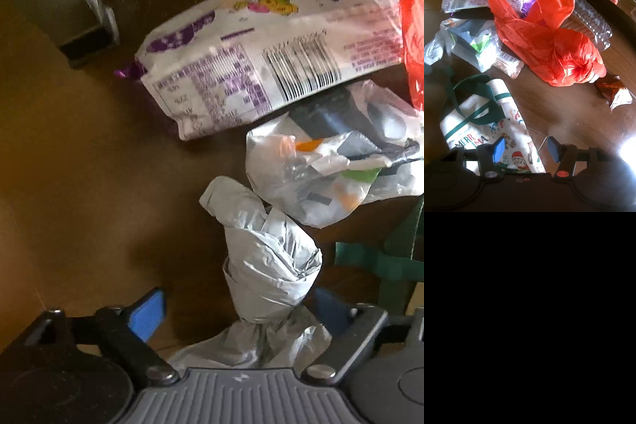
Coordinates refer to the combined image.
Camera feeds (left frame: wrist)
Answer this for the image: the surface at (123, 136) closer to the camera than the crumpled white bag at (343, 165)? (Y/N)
N.
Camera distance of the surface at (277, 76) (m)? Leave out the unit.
0.097
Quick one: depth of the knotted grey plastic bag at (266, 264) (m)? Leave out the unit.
0.116
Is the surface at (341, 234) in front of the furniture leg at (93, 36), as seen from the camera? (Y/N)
N.
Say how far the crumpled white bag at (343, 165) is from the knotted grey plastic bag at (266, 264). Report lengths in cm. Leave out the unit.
5.5
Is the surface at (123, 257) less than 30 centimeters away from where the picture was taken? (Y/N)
Y.
